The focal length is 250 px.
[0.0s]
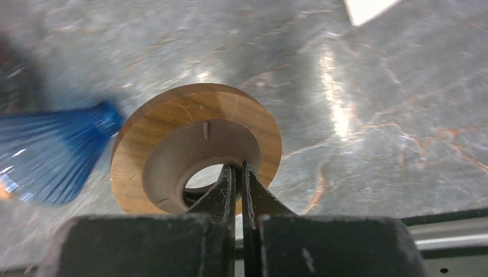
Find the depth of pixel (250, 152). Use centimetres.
14.0 cm
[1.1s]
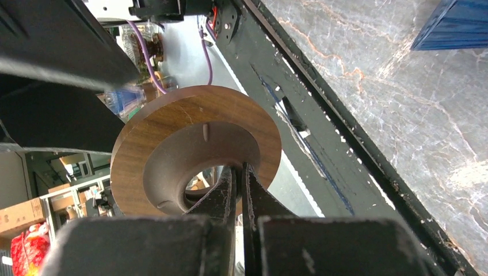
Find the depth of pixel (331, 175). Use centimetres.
33.7 cm
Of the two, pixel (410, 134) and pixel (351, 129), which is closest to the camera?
Pixel (410, 134)
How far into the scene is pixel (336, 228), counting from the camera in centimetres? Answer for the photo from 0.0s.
3.3 cm
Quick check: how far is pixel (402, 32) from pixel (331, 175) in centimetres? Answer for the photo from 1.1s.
18.8 cm
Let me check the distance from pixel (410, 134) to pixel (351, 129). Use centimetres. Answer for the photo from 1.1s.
6.8 cm
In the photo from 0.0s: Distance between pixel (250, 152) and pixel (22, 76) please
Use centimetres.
25.9 cm
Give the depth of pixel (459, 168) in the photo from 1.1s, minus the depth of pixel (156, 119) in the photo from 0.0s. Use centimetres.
9.2 cm
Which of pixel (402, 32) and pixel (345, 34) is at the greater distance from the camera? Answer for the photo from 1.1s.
Pixel (345, 34)
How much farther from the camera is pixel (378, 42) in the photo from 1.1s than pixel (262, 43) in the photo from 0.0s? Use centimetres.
4.7 cm
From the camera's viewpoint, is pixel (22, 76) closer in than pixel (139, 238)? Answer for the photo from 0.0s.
No
